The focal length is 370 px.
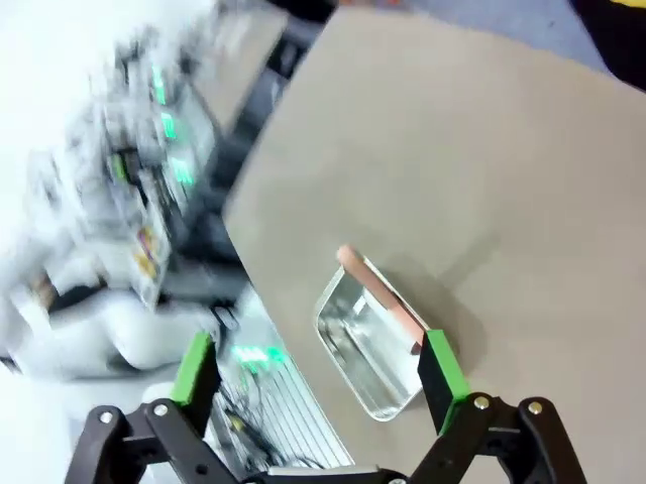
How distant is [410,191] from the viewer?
0.491 meters

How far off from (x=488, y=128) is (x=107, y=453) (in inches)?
18.69

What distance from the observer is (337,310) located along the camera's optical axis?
0.500m

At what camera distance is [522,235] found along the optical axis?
1.172 feet

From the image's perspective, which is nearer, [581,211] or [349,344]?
[581,211]

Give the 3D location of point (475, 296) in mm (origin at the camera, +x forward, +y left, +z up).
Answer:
(386, -170, -54)

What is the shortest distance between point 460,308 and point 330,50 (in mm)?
619

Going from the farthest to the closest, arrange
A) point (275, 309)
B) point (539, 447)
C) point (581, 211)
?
point (275, 309) → point (581, 211) → point (539, 447)

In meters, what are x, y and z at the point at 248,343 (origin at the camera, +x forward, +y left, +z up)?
(0.868, 0.186, -0.232)

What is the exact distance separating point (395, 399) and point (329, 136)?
0.467m

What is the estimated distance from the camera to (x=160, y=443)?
83 millimetres

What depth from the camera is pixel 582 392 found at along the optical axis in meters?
0.268

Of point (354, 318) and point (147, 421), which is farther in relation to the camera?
point (354, 318)

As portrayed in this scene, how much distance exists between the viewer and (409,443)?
401mm

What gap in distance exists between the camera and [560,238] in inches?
12.69

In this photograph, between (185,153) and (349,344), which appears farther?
(185,153)

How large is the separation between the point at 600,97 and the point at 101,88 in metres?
3.645

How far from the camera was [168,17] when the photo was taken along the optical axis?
2887mm

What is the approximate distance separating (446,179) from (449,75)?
0.168m

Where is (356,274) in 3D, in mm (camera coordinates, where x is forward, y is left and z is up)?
(334, -29, -24)

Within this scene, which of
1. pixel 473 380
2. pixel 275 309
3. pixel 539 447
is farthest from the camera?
pixel 275 309

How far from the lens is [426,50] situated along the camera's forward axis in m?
0.515

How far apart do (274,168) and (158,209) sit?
1572 millimetres
